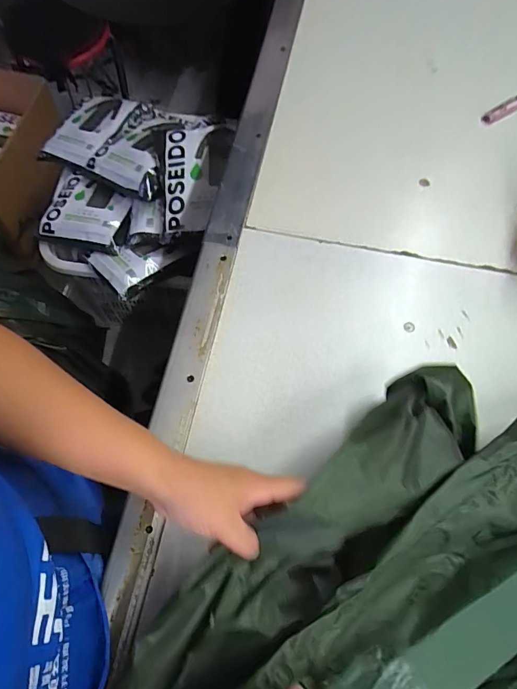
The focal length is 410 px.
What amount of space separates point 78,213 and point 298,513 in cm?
102.5

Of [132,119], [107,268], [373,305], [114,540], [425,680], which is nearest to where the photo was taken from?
[425,680]

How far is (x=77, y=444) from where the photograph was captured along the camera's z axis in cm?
27.7

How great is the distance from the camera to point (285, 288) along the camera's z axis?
0.571 metres

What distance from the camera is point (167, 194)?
1.018 m

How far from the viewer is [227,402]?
0.485 meters

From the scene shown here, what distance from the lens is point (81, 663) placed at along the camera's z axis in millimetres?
284

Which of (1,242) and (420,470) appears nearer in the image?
(420,470)

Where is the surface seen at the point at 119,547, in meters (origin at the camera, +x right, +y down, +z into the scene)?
(-0.148, 0.216, 0.391)

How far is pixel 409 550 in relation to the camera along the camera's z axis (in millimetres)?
335

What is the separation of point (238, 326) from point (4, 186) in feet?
3.721

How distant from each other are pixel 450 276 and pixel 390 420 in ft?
1.023

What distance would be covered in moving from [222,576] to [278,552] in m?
0.049

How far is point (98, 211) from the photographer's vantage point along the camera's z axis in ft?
3.534

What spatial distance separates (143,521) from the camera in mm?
408

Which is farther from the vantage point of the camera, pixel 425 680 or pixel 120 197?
pixel 120 197

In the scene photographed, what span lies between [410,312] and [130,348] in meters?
1.129

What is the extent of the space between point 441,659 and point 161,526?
27.5 centimetres

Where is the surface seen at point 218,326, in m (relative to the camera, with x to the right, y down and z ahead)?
(-0.055, -0.020, 0.532)

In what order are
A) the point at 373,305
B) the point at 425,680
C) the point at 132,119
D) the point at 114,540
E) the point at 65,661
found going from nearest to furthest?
the point at 65,661
the point at 425,680
the point at 114,540
the point at 373,305
the point at 132,119

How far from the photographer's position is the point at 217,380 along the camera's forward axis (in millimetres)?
499

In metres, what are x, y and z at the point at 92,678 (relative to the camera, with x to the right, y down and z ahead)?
(-0.144, 0.291, 0.301)

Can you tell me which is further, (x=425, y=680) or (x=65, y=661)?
(x=425, y=680)
